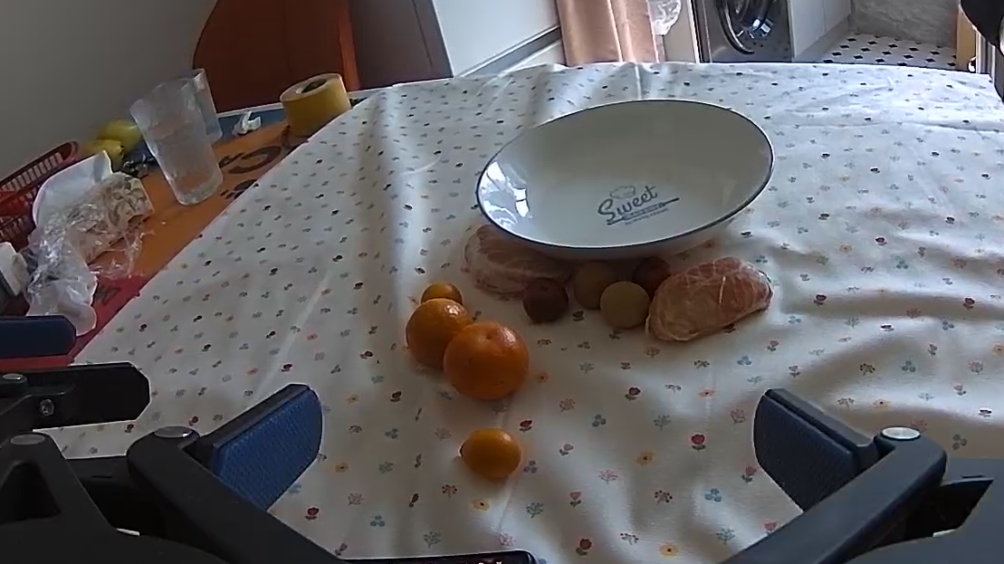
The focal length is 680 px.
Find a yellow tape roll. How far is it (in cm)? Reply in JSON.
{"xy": [311, 103], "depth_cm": 76.2}
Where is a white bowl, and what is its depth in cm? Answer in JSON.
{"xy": [628, 176], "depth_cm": 50.8}
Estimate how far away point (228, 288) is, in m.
0.505
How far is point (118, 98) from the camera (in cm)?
129.2
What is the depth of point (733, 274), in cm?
36.8
